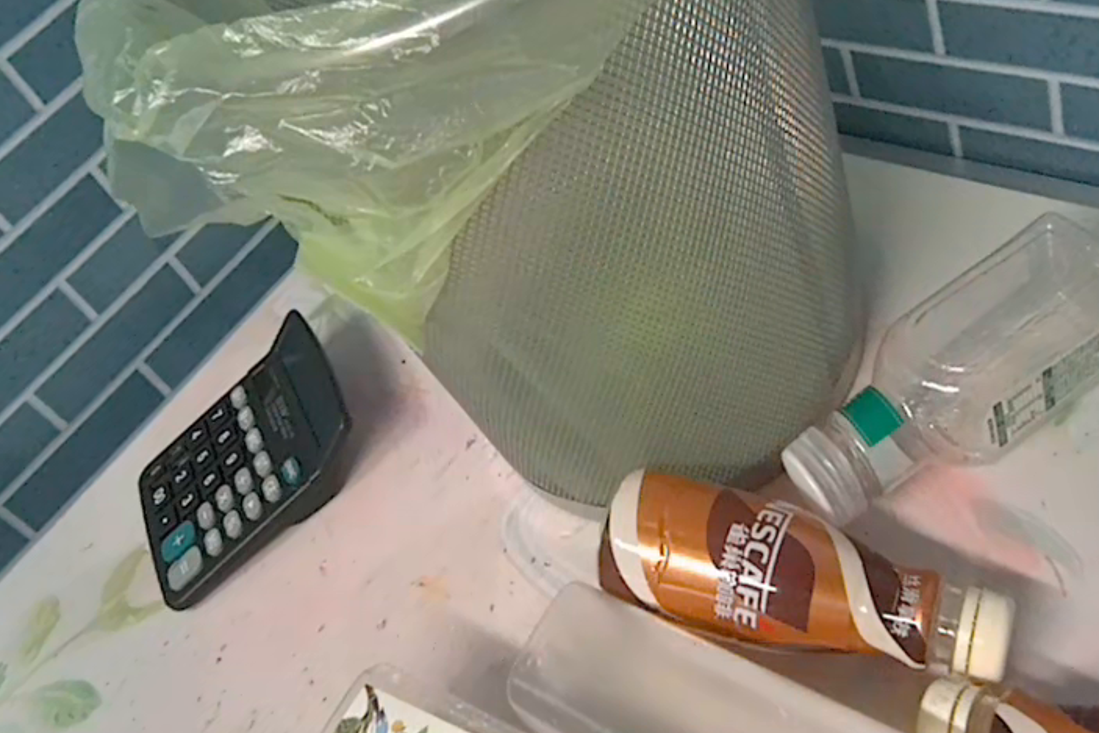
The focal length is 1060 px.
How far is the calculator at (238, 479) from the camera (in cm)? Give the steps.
True span: about 14.2 cm
Edge pixels: (157, 568), (333, 378)
Apparent span = sqrt((333 - 157)^2 + (568 - 378)^2) = 259 px
Depth = focal length * true span / apparent span = 1060 * 14.2 / 259 = 58.1 cm
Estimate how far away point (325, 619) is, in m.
0.556
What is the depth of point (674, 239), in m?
0.401
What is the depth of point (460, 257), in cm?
38.4
